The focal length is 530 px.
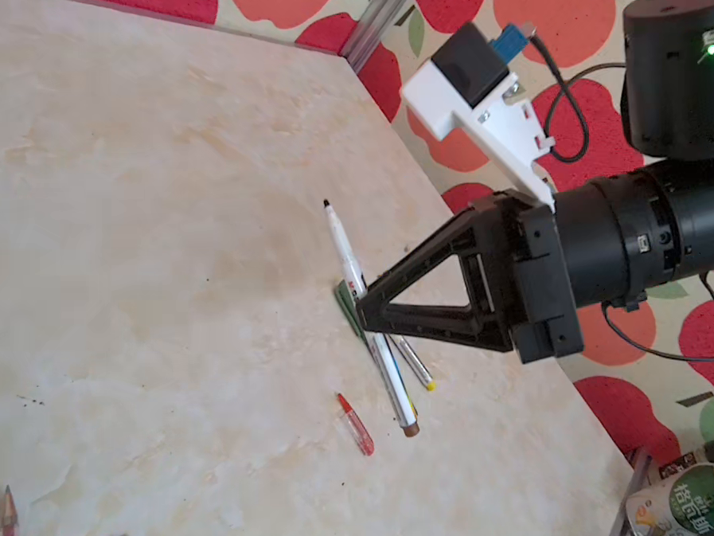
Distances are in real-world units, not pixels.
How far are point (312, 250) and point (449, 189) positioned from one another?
386mm

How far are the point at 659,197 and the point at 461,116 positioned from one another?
3.95 inches

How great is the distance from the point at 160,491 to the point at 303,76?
0.558 meters

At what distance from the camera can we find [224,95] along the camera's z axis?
1.963ft

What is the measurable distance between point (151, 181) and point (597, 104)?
57.2 cm

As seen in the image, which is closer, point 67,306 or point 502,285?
point 502,285

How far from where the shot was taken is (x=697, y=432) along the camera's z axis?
693 millimetres

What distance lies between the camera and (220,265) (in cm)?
45.5

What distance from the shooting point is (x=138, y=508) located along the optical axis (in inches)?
12.45

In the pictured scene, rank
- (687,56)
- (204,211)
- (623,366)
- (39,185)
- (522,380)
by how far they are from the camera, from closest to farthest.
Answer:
(687,56)
(39,185)
(204,211)
(522,380)
(623,366)

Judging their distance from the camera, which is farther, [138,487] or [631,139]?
[138,487]

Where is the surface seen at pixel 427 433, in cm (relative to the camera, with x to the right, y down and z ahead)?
(6.6, 14.2, 49.2)

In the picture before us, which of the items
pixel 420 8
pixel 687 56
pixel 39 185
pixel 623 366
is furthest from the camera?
pixel 420 8

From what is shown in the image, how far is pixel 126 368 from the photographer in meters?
0.358

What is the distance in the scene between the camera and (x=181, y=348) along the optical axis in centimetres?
39.0

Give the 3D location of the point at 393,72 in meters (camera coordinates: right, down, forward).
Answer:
(0.064, -0.310, 0.895)

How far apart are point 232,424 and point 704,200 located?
31.3 cm

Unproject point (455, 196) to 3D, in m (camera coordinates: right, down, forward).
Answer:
(0.160, -0.109, 0.852)

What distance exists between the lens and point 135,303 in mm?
389

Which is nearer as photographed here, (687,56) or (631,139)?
(687,56)

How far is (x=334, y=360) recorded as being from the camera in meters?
0.473

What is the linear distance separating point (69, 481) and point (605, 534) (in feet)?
1.738

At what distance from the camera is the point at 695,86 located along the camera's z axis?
212 mm
